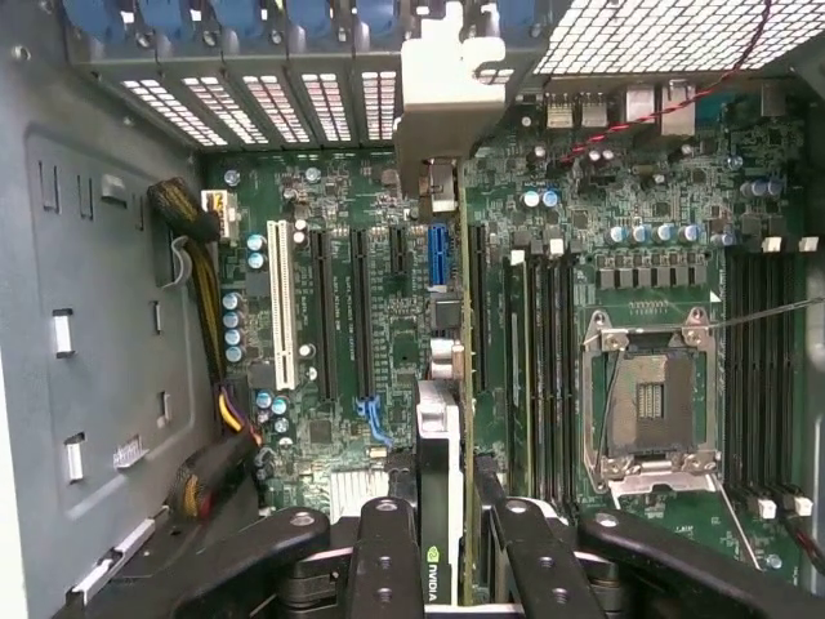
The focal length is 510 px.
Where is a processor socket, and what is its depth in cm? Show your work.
Location: (652, 400)
Edges: (647, 325), (651, 472)
Apparent span = sqrt((651 - 647)**2 + (472 - 325)**2) = 147 px
Physical span ~ 8.2 cm
Distance = focal length * physical span / apparent span = 510 * 8.2 / 147 = 28.4 cm
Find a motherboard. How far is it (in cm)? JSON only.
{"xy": [375, 324], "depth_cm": 27.4}
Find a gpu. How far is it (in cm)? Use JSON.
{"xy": [438, 464], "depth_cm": 13.3}
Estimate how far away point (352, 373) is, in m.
0.28
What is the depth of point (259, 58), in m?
0.16
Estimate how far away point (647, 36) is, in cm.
19.9
